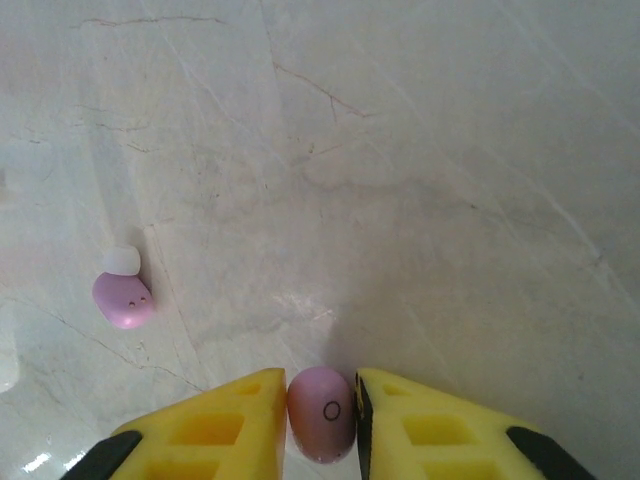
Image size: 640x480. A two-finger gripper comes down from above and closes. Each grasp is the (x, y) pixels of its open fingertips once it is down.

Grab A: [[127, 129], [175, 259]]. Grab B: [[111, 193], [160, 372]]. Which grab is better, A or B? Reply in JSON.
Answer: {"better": "B", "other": "misses"}

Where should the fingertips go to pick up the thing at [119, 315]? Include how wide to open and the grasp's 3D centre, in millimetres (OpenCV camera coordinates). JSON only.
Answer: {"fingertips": [[110, 229], [158, 342]], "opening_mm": 43, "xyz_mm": [-62, 15, 134]}

